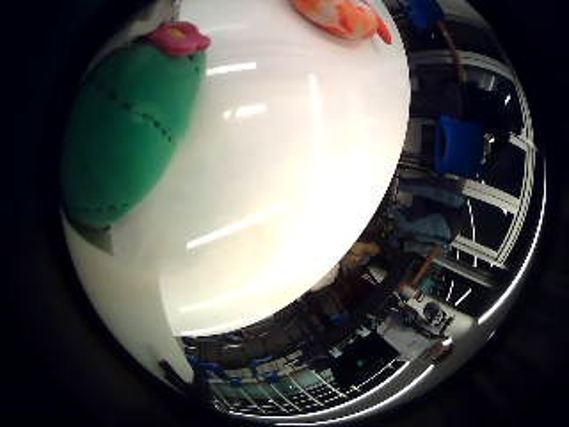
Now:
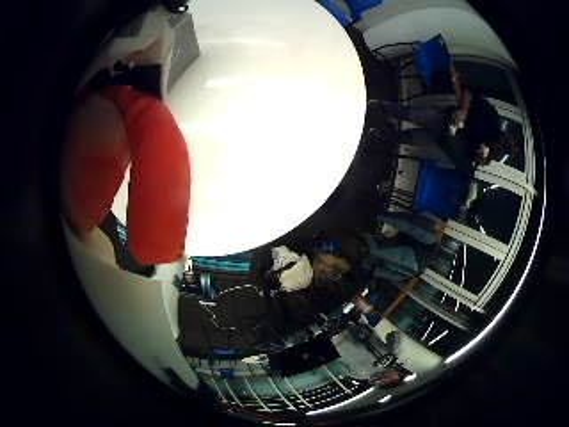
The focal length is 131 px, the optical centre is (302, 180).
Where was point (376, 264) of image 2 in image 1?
[403, 239]
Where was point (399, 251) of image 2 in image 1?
[428, 221]
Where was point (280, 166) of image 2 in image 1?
[306, 105]
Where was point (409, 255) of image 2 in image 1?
[440, 223]
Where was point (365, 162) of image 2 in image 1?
hidden
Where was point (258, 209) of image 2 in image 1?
[267, 253]
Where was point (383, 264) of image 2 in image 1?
[411, 237]
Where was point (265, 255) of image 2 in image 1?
hidden
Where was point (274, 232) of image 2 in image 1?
[314, 276]
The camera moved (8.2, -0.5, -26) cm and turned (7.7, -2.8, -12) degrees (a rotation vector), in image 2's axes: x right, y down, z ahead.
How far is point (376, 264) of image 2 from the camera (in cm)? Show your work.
In image 1: (403, 239)
Lens distortion: too large to triangulate
Estimated depth ≈ 108.7 cm
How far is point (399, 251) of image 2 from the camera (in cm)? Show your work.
In image 1: (428, 221)
Lens distortion: too large to triangulate
Estimated depth ≈ 89.3 cm
